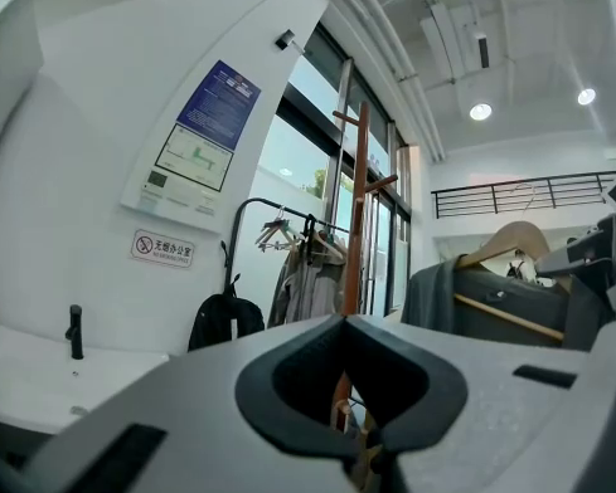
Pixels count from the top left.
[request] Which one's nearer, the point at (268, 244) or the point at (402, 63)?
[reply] the point at (268, 244)
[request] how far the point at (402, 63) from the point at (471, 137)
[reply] 10 ft
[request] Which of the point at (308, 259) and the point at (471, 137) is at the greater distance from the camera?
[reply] the point at (471, 137)
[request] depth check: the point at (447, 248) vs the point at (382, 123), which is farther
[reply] the point at (447, 248)
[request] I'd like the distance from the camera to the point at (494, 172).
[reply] 10 ft
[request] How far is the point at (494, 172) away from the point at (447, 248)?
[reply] 8 ft
